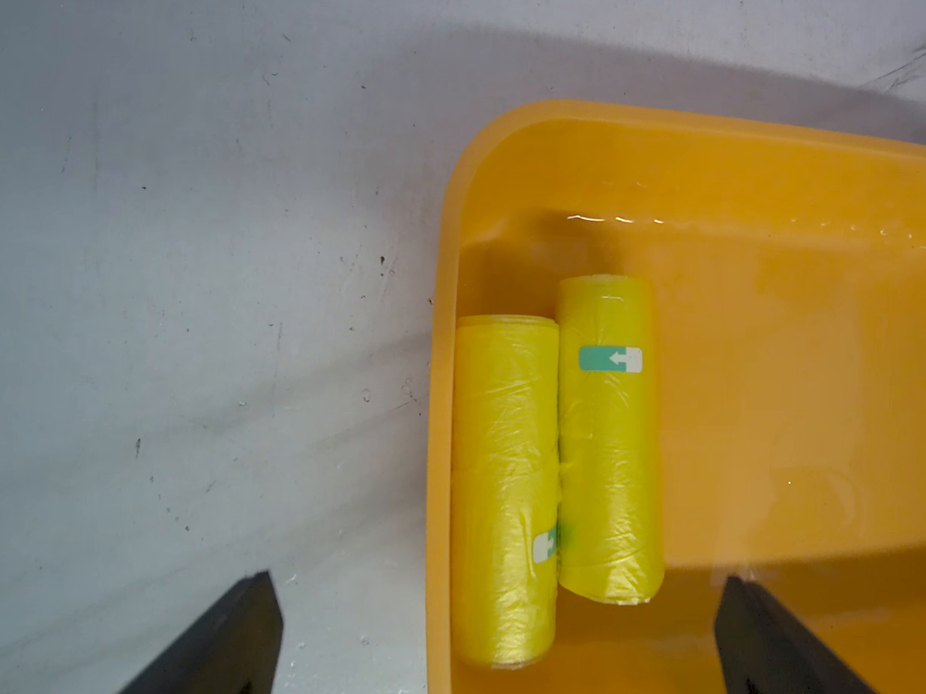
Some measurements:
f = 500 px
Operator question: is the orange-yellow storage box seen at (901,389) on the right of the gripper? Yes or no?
yes
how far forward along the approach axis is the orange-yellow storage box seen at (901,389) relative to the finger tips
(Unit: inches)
7.4 inches
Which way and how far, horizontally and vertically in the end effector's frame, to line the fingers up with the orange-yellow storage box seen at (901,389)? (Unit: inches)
8.9 inches to the right; 3.1 inches down
